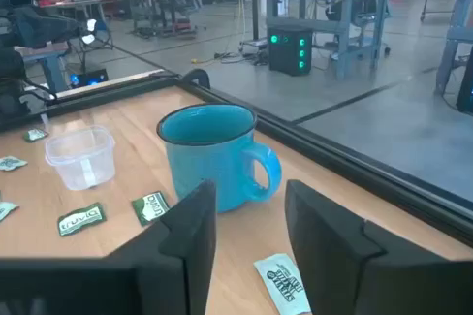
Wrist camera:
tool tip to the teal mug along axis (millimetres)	202
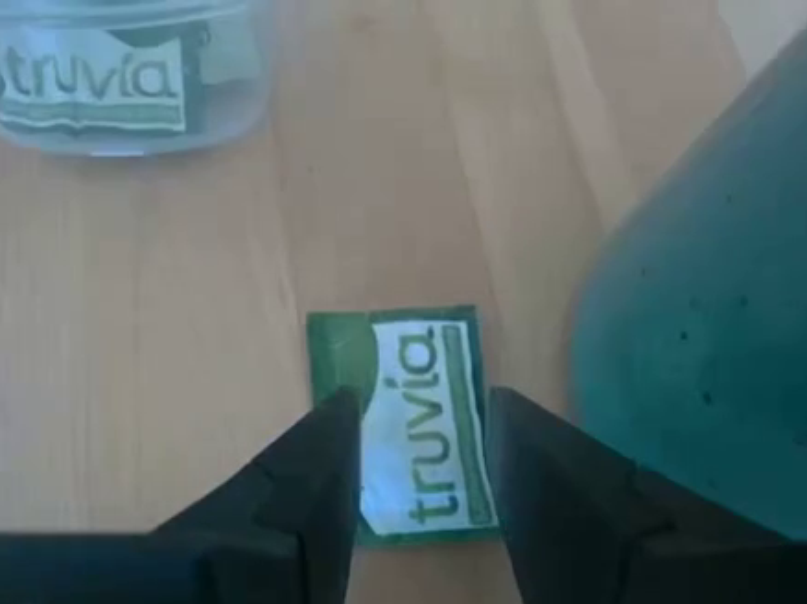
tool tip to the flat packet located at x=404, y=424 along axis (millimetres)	18
